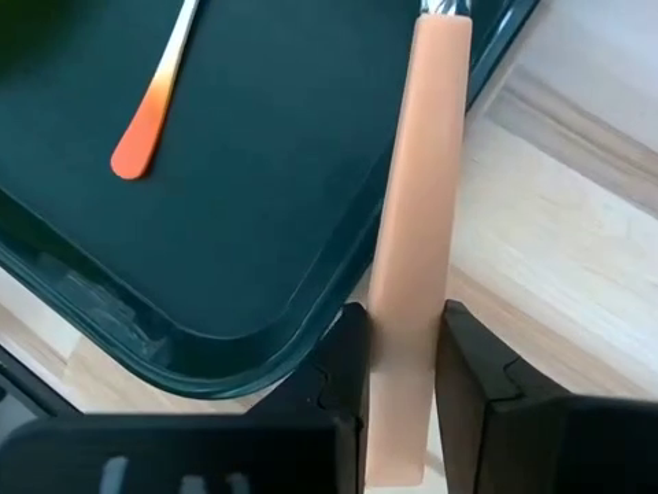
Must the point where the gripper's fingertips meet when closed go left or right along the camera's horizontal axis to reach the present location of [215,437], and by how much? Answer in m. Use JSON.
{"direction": "left", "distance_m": 0.023}

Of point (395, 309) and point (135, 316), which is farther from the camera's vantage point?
point (135, 316)

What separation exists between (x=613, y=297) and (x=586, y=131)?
0.07m

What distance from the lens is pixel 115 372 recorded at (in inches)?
9.54

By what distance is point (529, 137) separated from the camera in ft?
0.56

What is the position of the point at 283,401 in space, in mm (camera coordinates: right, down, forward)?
(-6, 21, 61)

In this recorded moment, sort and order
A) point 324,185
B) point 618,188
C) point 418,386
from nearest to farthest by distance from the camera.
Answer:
point 418,386 < point 618,188 < point 324,185

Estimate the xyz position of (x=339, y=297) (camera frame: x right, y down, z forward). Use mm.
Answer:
(4, 21, 182)

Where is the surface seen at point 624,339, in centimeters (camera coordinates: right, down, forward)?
(11.7, 3.7, 16.9)

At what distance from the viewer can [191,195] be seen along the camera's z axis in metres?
0.22

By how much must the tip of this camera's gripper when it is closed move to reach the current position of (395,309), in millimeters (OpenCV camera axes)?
(1, -5, -9)

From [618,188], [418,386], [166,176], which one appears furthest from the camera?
[166,176]

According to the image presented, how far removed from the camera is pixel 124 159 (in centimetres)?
22.6

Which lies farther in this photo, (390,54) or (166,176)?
(166,176)

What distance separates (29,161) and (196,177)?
10.4 cm

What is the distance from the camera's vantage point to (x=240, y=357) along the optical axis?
0.680 ft

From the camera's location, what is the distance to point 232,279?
21.5cm

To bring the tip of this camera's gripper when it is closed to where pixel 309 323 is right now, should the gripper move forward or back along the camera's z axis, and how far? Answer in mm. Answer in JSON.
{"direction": "forward", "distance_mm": 80}

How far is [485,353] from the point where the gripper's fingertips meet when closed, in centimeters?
3.5

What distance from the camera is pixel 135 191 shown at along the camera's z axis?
0.23m

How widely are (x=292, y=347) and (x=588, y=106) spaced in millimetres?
153

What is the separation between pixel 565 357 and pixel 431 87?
0.438 feet

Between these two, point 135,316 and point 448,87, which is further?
point 135,316

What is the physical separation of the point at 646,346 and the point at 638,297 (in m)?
0.02

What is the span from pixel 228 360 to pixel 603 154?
0.596 feet

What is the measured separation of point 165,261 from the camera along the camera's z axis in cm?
22.5

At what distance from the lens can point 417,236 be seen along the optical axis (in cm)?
10.0
